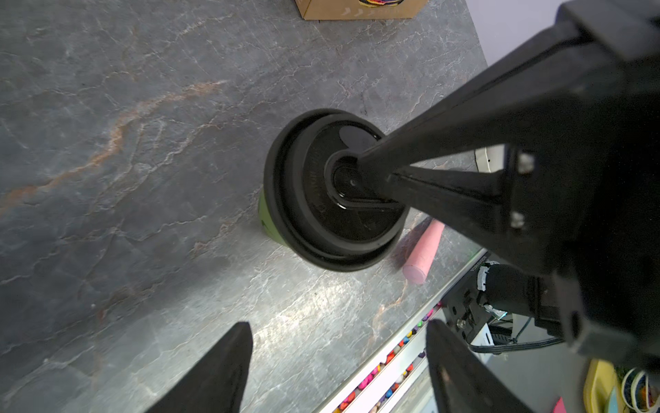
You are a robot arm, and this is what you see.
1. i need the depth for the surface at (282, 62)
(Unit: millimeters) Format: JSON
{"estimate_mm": 251}
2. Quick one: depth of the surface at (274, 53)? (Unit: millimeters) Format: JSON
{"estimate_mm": 248}
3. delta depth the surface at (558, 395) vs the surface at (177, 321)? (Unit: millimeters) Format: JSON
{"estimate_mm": 231}
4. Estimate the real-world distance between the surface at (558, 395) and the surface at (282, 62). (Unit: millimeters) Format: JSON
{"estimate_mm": 666}
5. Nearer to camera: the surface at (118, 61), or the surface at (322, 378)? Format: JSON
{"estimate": "surface at (118, 61)"}
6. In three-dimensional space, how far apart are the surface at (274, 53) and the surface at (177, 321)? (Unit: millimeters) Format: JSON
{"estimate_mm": 251}
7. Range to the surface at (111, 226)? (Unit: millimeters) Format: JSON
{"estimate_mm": 169}
